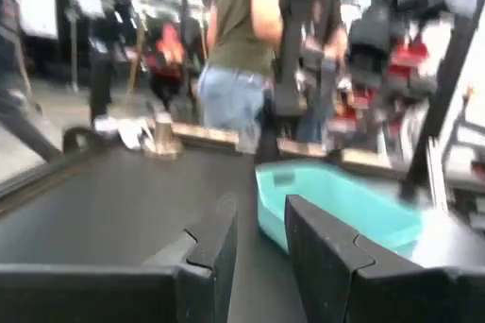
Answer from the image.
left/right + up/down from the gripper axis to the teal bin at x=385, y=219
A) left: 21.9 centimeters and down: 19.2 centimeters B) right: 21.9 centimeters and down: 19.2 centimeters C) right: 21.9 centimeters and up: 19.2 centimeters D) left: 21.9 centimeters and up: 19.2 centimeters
B)
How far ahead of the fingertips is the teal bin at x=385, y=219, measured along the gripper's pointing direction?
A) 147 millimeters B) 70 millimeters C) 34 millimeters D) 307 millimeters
D)
